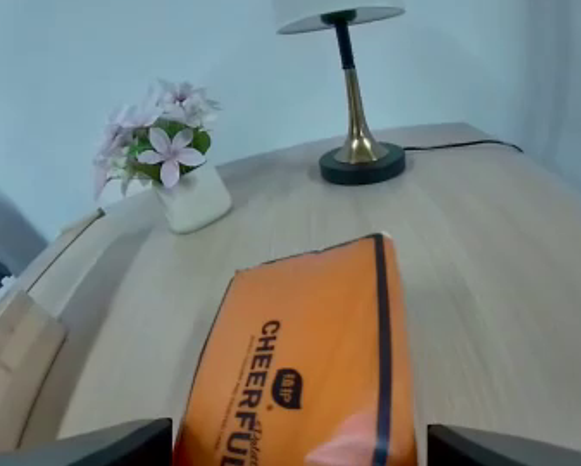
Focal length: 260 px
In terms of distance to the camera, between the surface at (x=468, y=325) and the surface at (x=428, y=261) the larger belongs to the surface at (x=428, y=261).
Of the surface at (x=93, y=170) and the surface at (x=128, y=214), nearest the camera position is the surface at (x=93, y=170).
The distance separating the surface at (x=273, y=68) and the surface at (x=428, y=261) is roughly 52.8 centimetres.
